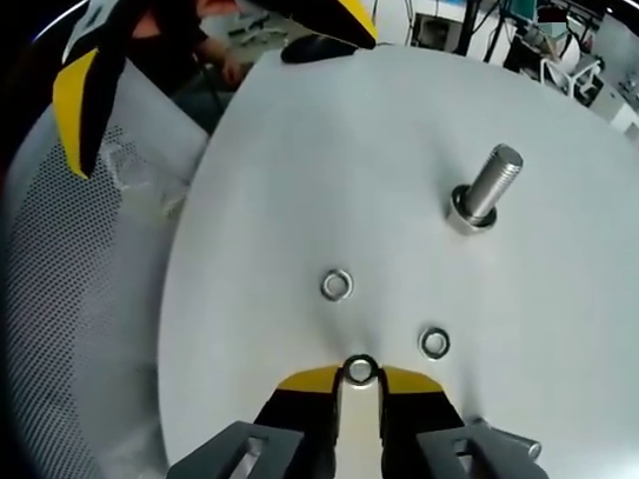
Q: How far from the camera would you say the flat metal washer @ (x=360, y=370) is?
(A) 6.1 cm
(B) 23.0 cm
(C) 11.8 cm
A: C
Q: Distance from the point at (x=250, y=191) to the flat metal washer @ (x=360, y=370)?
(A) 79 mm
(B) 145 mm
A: B
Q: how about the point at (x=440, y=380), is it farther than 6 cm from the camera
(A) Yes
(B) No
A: A
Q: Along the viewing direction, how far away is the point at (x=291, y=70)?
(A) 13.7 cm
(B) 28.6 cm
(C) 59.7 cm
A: B
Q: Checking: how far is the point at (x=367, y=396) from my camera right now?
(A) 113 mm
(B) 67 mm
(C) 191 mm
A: A
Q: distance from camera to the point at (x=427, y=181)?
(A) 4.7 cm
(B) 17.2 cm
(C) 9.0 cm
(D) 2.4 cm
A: B
